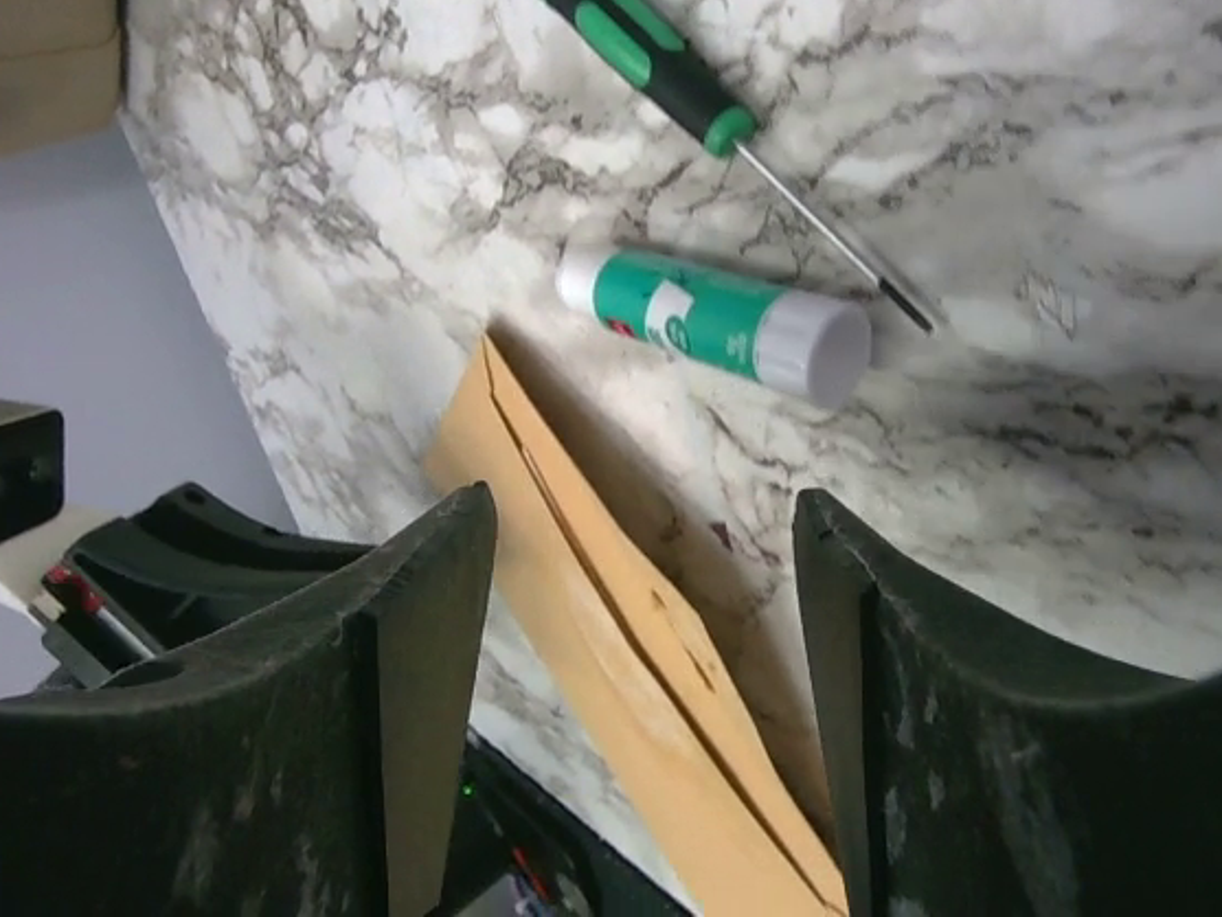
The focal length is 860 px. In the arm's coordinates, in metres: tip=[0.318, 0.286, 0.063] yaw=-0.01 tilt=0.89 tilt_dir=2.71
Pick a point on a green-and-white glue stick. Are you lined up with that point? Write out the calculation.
Green-and-white glue stick: pixel (714, 321)
Going straight down, the gripper lands at: (827, 405)
Error right in the image: about -0.014 m
Error up in the image: about 0.021 m
Image right, in the arm's axes = (cos(yaw), sin(yaw)) = (cos(-0.01), sin(-0.01)) = (1.000, -0.010)
Image up, in the arm's axes = (-sin(yaw), cos(yaw)) = (0.010, 1.000)
Move = error right * image right + error up * image up = -0.014 * (1.000, -0.010) + 0.021 * (0.010, 1.000) = (-0.014, 0.021) m
New position = tip + move = (0.318, 0.286) + (-0.014, 0.021) = (0.304, 0.307) m
Length of the move = sqrt((-0.014)^2 + 0.021^2) = 0.025 m
Lined up (within 0.02 m)? 0.025 >= 0.02, so no
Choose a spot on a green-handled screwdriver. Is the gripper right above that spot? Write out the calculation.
Green-handled screwdriver: pixel (604, 7)
Going straight down, the gripper lands at: (827, 405)
Error right in the image: about -0.049 m
Error up in the image: about 0.074 m
Image right, in the arm's axes = (cos(yaw), sin(yaw)) = (cos(-0.01), sin(-0.01)) = (1.000, -0.010)
Image up, in the arm's axes = (-sin(yaw), cos(yaw)) = (0.010, 1.000)
Move = error right * image right + error up * image up = -0.049 * (1.000, -0.010) + 0.074 * (0.010, 1.000) = (-0.048, 0.074) m
New position = tip + move = (0.318, 0.286) + (-0.048, 0.074) = (0.270, 0.360) m
Length of the move = sqrt((-0.048)^2 + 0.074^2) = 0.088 m
Lined up (within 0.02 m)? 0.088 >= 0.02, so no
